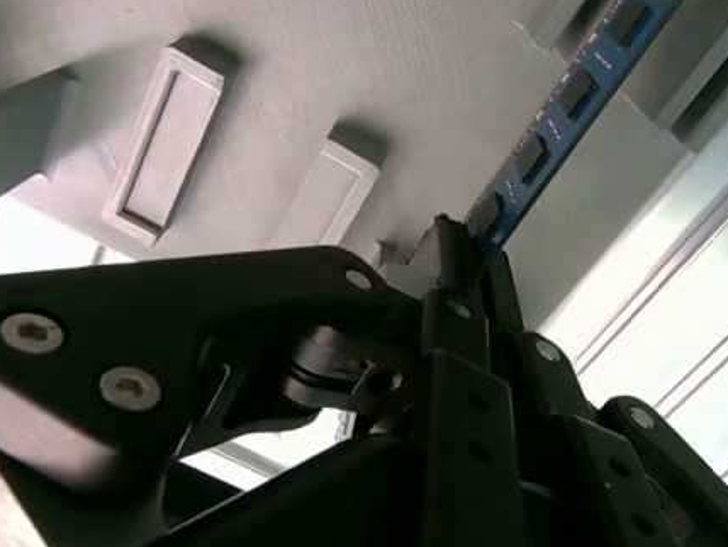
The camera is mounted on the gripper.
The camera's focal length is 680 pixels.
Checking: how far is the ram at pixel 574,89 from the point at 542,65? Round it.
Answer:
0.04 m.
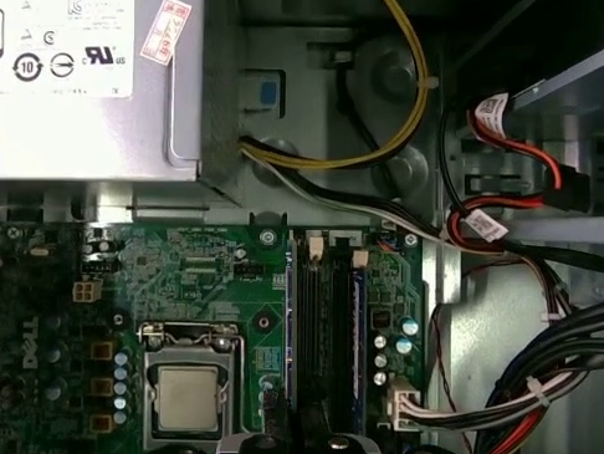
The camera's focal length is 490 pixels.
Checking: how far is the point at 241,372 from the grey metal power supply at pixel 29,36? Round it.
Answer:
0.18 m.
